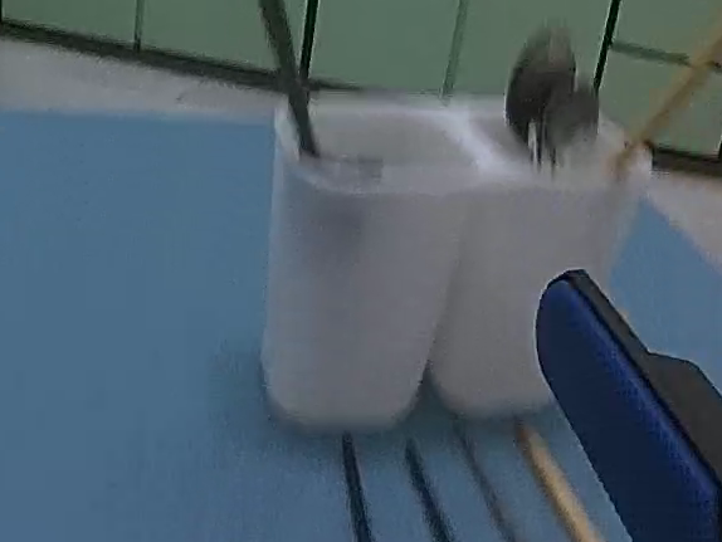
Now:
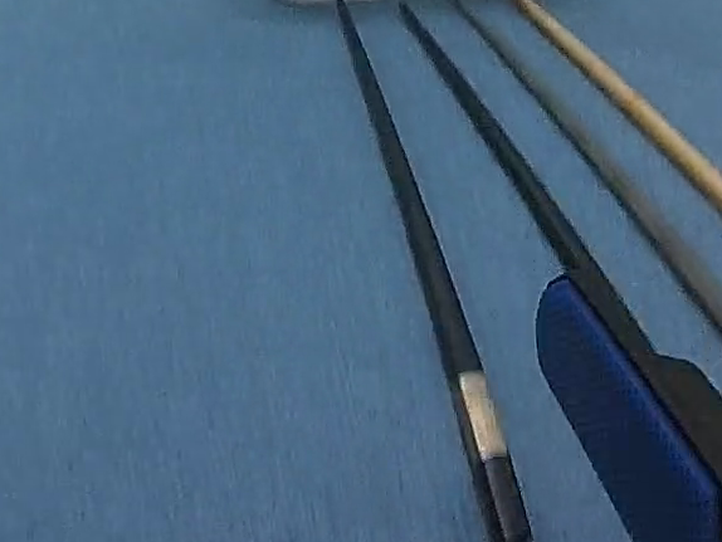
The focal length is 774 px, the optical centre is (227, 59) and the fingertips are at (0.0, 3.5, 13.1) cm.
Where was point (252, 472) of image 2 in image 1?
out of view
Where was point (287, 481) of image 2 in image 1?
out of view
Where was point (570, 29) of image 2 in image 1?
[570, 484]
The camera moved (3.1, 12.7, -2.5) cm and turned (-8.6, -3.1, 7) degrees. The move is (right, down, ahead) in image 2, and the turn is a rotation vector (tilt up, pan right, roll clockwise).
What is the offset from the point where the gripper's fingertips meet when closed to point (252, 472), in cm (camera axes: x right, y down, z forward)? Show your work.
In image 1: out of view, so can't triangulate
Estimated depth ~ 14.1 cm
Right of the camera ~ 0.5 cm
Down from the camera ~ 8.4 cm
From the fingertips = (right, down, depth) - fingertips = (0.5, 8.4, 14.1) - (0.0, 3.5, 13.1) = (0.5, 4.9, 1.0) cm
Is that point where the fingertips would close? no
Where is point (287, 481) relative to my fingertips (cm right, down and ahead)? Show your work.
In image 1: out of view, so can't triangulate
Estimated depth ~ 13.8 cm
Right of the camera ~ 1.2 cm
Down from the camera ~ 8.4 cm
From the fingertips = (right, down, depth) - fingertips = (1.2, 8.4, 13.8) - (0.0, 3.5, 13.1) = (1.2, 4.9, 0.7) cm
Is that point where the fingertips would close? no
